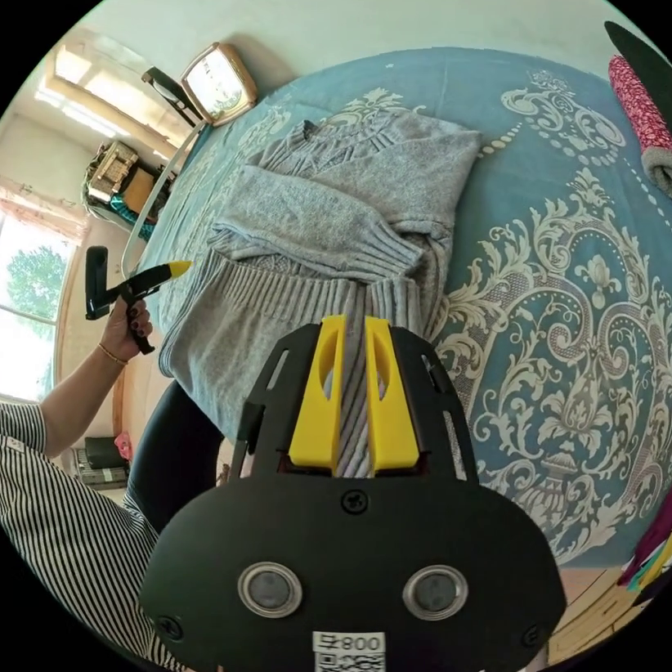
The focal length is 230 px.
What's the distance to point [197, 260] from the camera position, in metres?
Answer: The depth is 0.504 m.
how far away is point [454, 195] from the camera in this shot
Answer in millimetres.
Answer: Approximately 210 mm.
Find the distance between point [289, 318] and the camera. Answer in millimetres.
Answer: Roughly 292 mm.
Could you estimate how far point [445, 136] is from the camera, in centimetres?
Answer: Looks like 21.7 cm.
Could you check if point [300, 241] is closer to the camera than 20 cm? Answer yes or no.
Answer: no
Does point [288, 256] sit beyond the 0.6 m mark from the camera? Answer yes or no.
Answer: no
